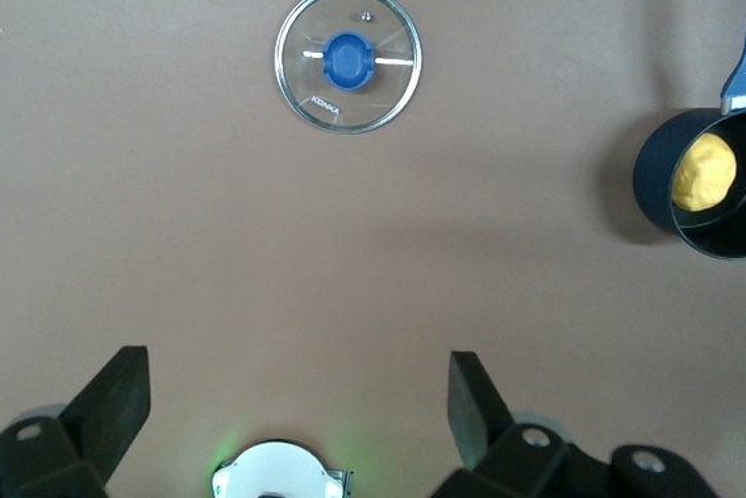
1. how far ahead along the gripper direction is the blue knob at 346,53
Report lengths in mm. Just the number.
405
2. Relative to the gripper, how far over to the left or right is the blue knob at 346,53 in mm? Just the number. Positive means right.
26
3. up or down in the cam view to aim at the blue knob at 346,53
up
